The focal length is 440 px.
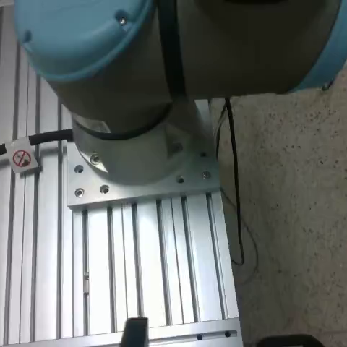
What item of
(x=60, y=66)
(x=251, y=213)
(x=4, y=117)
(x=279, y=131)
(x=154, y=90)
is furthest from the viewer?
(x=279, y=131)

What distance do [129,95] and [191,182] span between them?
171 mm

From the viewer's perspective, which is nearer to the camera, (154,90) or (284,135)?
(154,90)

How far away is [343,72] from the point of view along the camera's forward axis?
1453mm

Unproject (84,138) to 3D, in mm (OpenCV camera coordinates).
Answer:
(-96, -38, 483)

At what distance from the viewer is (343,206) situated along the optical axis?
129.5cm

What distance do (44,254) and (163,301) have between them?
0.488ft

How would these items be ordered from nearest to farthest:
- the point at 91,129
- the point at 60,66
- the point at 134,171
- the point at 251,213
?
the point at 60,66, the point at 91,129, the point at 134,171, the point at 251,213

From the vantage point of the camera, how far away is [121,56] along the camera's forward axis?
330 millimetres

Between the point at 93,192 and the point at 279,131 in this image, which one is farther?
the point at 279,131

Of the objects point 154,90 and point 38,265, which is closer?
point 154,90

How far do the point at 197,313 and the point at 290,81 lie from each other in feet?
0.871

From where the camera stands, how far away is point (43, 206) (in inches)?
21.17

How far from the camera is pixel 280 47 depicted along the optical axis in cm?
31.3

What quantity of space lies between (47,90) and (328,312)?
3.173ft

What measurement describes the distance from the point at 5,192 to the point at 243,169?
0.926 meters

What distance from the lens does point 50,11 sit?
33.6cm

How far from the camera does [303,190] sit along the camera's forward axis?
1.324 m

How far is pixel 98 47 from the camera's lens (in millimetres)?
322

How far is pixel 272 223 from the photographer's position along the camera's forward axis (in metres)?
1.298

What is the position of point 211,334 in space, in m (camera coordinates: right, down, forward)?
(0.040, 0.167, 0.461)

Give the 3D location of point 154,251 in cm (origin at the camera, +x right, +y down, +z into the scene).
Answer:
(-2.2, 8.9, 49.9)

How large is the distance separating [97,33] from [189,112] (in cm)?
18.1
